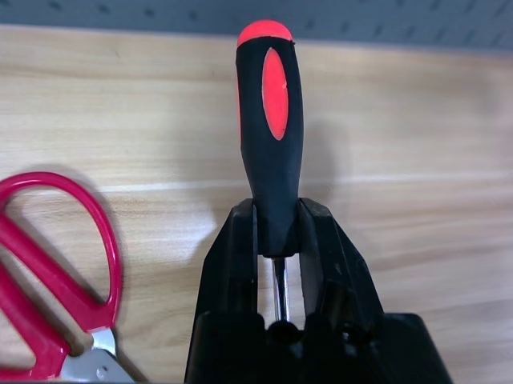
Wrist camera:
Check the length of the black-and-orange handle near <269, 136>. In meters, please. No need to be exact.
0.09 m

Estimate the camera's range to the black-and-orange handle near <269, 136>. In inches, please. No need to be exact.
5 in

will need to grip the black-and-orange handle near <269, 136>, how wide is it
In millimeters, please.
24 mm

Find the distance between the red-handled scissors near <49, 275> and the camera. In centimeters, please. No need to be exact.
15 cm

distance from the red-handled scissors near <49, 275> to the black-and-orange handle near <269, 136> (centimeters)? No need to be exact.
12 cm

